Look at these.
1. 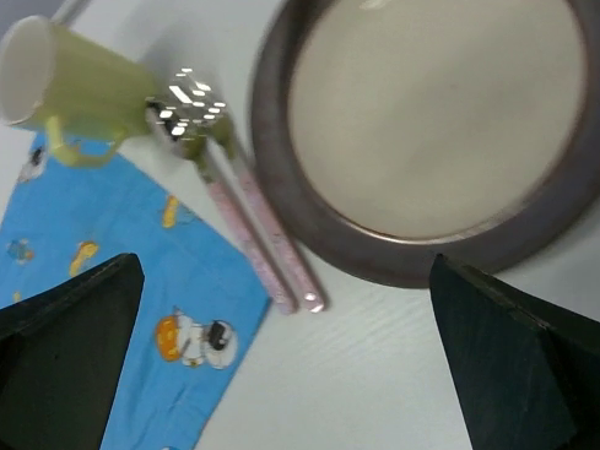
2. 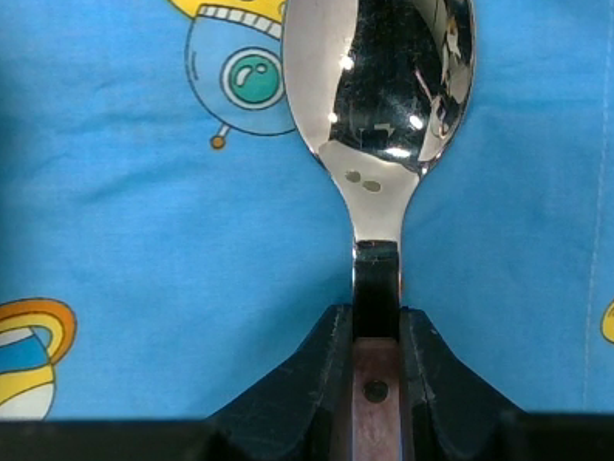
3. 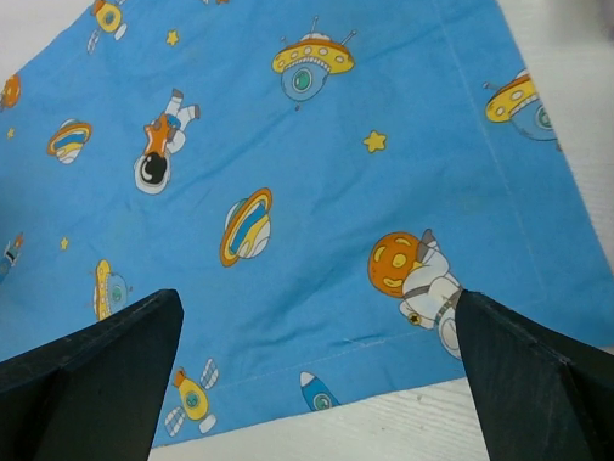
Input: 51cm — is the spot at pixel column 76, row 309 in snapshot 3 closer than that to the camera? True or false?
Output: True
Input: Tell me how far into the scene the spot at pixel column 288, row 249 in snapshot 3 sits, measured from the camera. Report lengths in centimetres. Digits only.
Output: 30
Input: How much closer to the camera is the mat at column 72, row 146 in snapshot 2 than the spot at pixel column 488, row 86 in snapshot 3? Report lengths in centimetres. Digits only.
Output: 10
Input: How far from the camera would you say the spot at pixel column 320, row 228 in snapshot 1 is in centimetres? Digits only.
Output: 30
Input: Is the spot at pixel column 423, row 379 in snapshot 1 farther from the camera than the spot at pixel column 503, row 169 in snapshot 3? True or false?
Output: True
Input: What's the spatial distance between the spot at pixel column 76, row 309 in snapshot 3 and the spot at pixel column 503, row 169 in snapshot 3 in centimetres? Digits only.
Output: 34
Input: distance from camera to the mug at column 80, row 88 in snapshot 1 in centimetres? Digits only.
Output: 34
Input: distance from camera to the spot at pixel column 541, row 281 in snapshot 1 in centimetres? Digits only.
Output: 25
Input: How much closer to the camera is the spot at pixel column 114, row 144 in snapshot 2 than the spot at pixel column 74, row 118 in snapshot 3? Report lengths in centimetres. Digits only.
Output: 27
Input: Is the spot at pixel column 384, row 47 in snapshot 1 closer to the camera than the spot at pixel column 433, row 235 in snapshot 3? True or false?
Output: False
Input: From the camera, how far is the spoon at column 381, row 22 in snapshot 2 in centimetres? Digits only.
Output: 12
